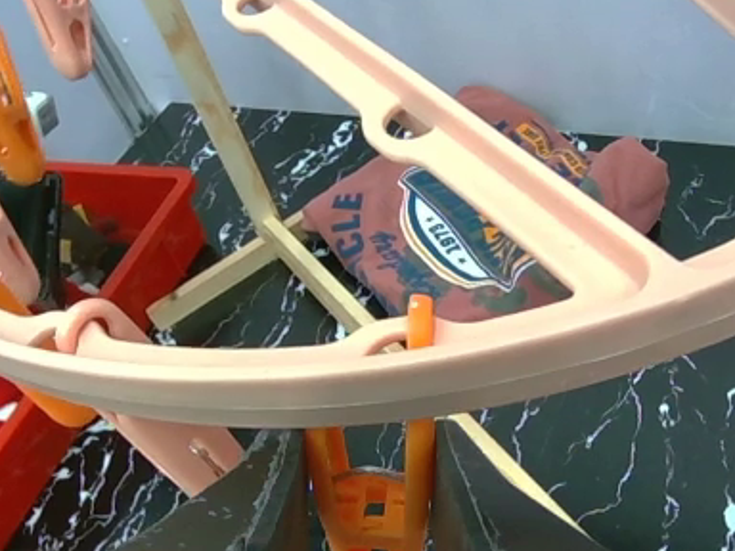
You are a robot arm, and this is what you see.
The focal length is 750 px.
the orange clip at (376, 492) camera range (cm): 13
camera-to-spot at pixel (691, 102) distance (cm): 65
distance camera to the spot at pixel (43, 517) (cm): 58
3D distance between the spot at pixel (550, 287) and the orange clip at (376, 492) (cm): 45
